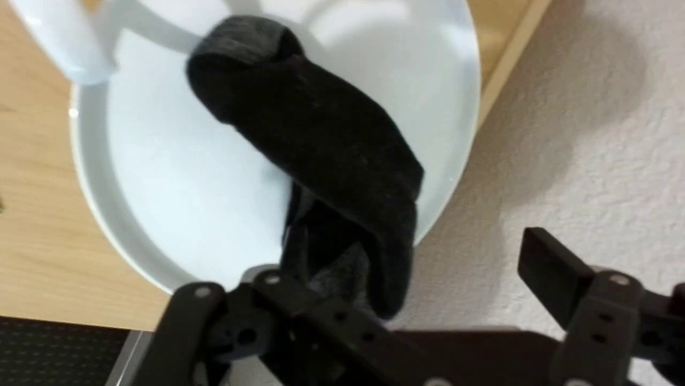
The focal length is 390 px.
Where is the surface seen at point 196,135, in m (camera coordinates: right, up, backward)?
(-0.083, 0.033, -0.219)

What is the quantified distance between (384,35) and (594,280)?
19.5 centimetres

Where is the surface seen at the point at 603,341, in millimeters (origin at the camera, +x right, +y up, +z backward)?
(55, -31, -83)

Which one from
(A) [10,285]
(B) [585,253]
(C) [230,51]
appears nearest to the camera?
(C) [230,51]

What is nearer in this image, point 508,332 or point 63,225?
point 508,332

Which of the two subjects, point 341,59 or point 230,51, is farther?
point 341,59

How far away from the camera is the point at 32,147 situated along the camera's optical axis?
0.193 meters

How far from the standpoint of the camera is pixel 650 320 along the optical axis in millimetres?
112

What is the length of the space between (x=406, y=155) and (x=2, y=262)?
21.9 centimetres

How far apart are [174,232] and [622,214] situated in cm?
35.6

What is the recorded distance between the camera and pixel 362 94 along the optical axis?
20.8 centimetres

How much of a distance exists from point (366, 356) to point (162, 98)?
0.587 ft

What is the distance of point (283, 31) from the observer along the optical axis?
0.199 metres

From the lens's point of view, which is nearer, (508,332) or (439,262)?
(508,332)

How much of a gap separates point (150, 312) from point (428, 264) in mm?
310

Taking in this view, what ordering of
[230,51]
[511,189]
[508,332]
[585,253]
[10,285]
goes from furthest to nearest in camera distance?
[511,189]
[585,253]
[10,285]
[230,51]
[508,332]

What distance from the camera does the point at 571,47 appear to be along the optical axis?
1.327ft

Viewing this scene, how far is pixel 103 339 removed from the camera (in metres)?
0.990

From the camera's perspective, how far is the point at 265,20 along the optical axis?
197 mm

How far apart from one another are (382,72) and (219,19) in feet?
0.363

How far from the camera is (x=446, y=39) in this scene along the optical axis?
0.274 m

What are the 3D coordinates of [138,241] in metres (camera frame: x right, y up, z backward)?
(-0.115, -0.026, -0.220)

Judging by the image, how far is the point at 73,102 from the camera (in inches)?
7.00
